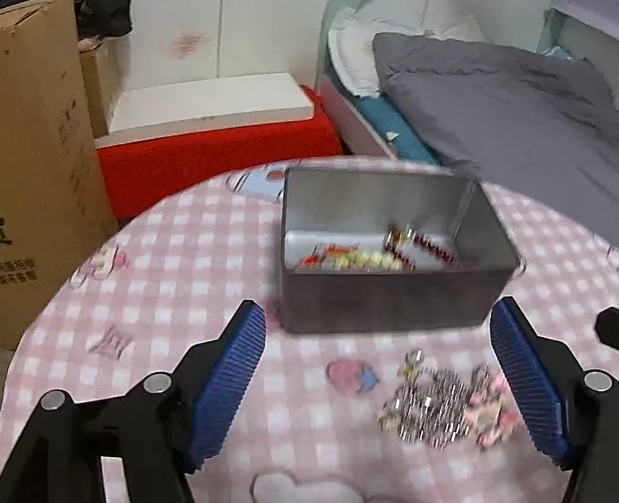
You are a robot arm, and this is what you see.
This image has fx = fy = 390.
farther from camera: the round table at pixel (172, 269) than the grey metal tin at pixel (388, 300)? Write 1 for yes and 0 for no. 1
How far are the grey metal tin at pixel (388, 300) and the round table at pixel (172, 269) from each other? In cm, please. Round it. I'd say 16 cm.
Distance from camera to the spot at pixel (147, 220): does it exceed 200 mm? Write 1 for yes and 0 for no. 1
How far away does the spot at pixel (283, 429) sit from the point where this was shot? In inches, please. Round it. Somewhere near 8 in.
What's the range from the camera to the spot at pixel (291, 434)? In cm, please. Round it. Roughly 20 cm.
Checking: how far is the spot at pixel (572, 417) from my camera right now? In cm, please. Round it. 6 cm from the camera.
